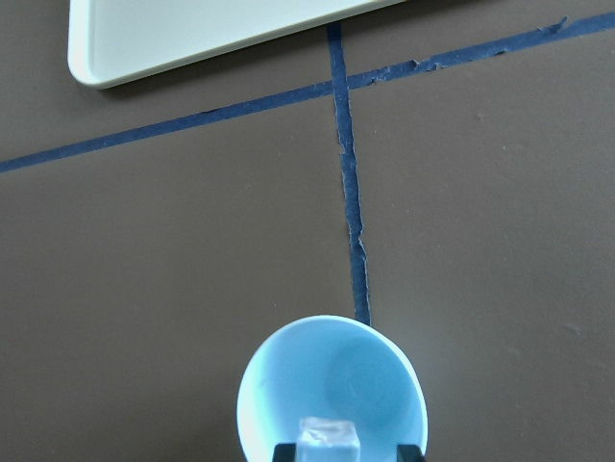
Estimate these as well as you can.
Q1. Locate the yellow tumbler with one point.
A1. Yellow tumbler not visible.

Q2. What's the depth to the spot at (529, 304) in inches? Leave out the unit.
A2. 9.2

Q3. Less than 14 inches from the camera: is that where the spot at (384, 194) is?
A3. Yes.

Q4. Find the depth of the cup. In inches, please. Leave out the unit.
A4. 9.5

